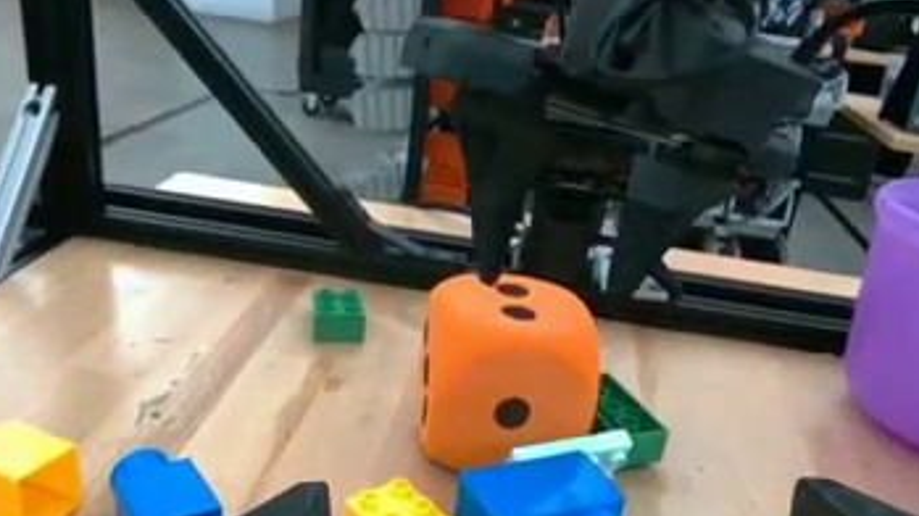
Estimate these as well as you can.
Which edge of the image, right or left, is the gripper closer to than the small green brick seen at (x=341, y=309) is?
right
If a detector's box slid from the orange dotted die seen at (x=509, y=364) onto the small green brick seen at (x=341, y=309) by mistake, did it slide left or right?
left
